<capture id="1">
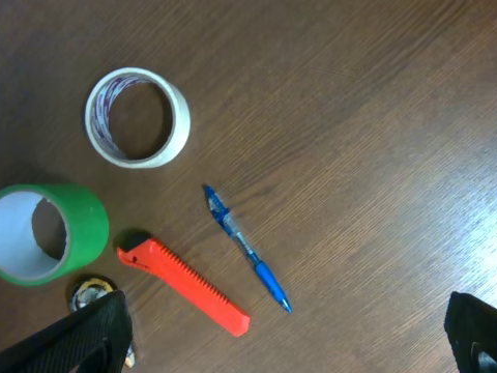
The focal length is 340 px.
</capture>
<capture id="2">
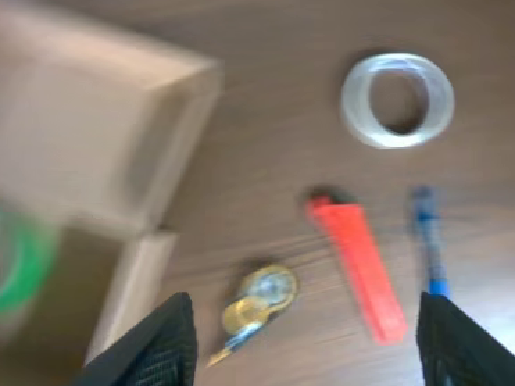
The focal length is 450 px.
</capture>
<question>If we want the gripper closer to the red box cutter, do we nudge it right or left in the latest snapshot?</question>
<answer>Right.</answer>
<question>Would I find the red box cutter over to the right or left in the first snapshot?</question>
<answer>Left.</answer>
